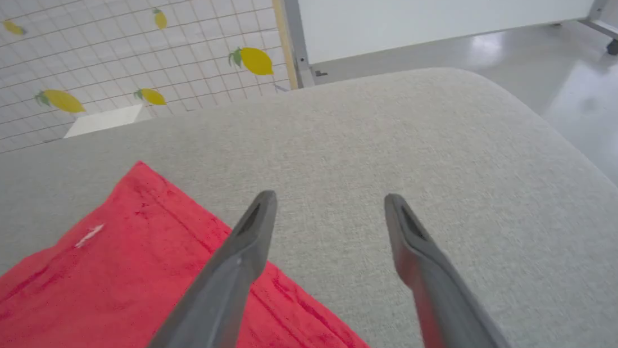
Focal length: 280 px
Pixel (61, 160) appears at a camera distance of 33.8 centimeters.
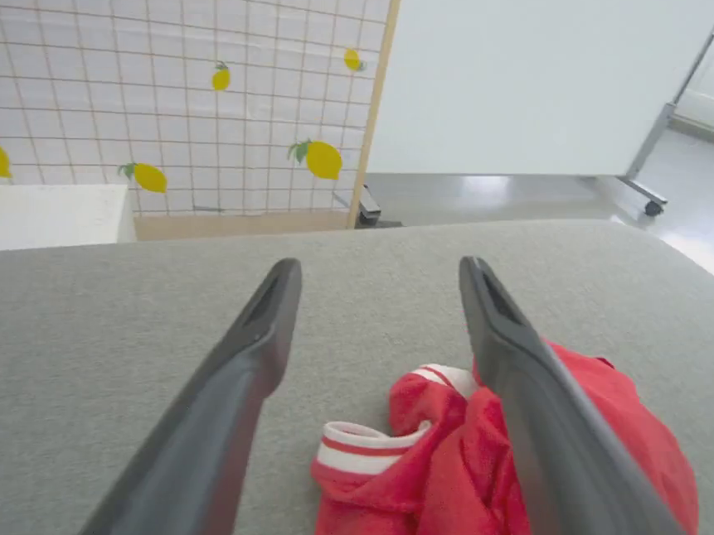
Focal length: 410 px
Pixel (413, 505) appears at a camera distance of 17.4 centimeters.
